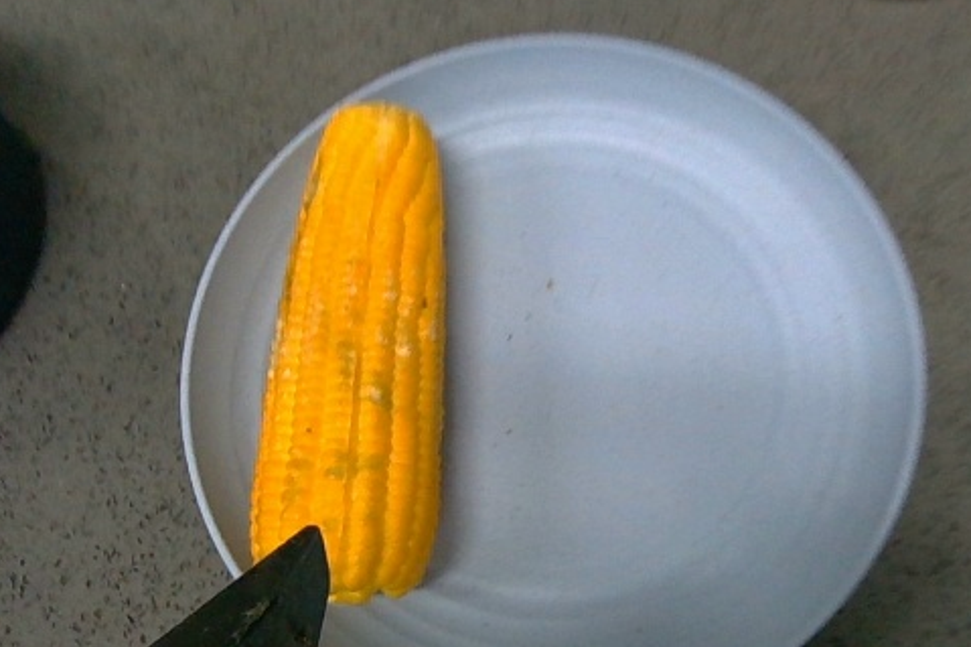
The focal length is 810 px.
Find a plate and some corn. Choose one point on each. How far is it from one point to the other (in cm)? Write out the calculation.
Plate: at (688, 337), depth ≈ 26.8 cm
Corn: at (349, 467), depth ≈ 21.3 cm
Gap across the image ≈ 10.3 cm
Depth gap = 26.8 - 21.3 = 5.5 cm
Straight-line distance = √(gap across the image² + depth gap²) = √(10.3² + 5.5²) = 11.7 cm
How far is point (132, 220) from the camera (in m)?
0.298
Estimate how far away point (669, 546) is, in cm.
24.5
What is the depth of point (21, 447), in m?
0.270
